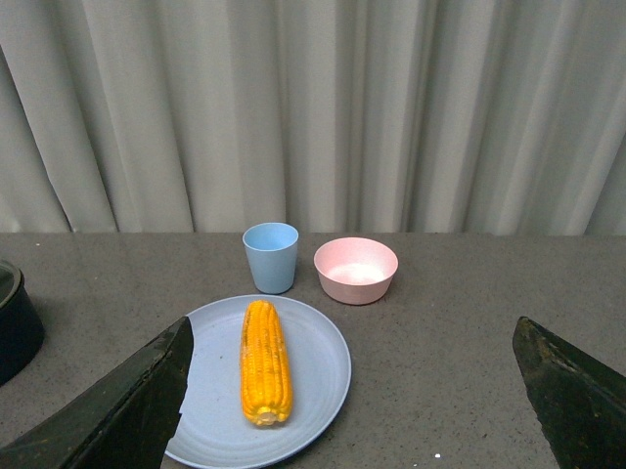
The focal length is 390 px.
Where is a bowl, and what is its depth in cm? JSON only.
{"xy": [357, 268], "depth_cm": 60.8}
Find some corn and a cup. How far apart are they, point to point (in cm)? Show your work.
Corn: at (264, 362), depth: about 38.9 cm
Cup: at (261, 236), depth: about 57.7 cm
Gap in the image plane: about 12.9 cm
Depth gap = 57.7 - 38.9 = 18.8 cm
Straight-line distance = sqrt(gap in the image plane^2 + depth gap^2) = sqrt(12.9^2 + 18.8^2) = 22.8 cm
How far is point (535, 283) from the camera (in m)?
0.582
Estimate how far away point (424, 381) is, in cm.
42.7
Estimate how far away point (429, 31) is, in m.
0.573
